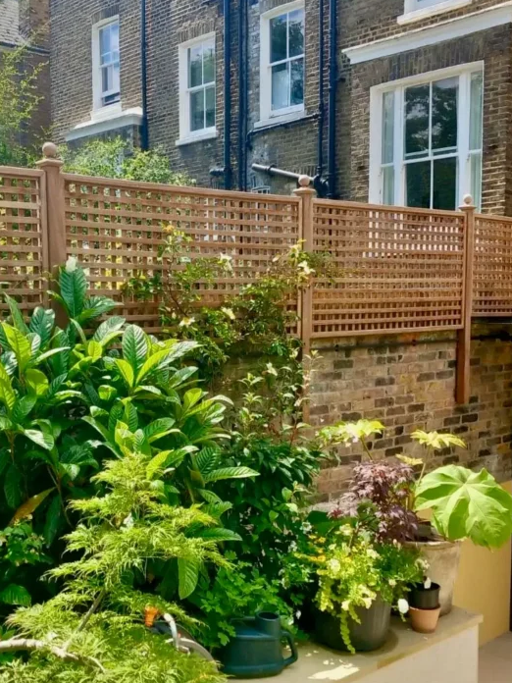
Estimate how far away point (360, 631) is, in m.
3.711
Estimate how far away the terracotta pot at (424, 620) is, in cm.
400.0
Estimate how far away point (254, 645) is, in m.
3.369
